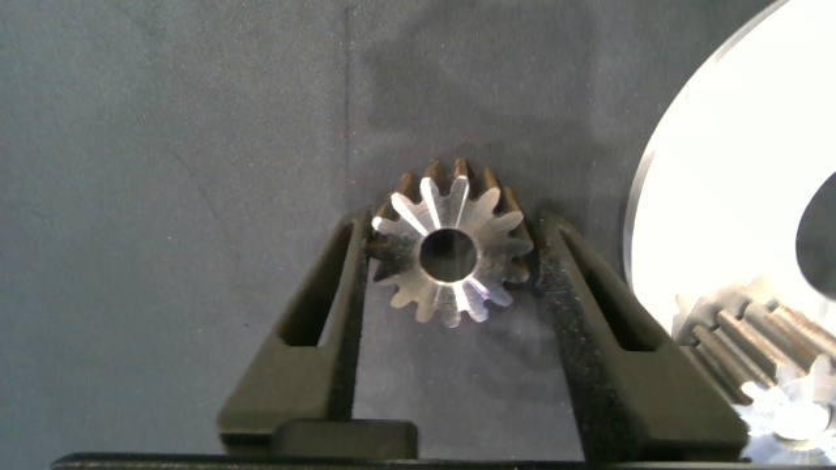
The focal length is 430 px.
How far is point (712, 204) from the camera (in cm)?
11.6
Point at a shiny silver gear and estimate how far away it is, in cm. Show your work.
Pixel: (457, 214)
Opposite edges: (378, 249), (528, 238)
Size in pixels = sqrt((528 - 378)^2 + (249 - 238)^2) = 150 px
True size ≈ 3.9 cm
Depth = focal length * true size / size in pixels = 430 * 3.9 / 150 = 11.2 cm
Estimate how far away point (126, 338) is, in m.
0.156
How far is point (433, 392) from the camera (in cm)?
15.4
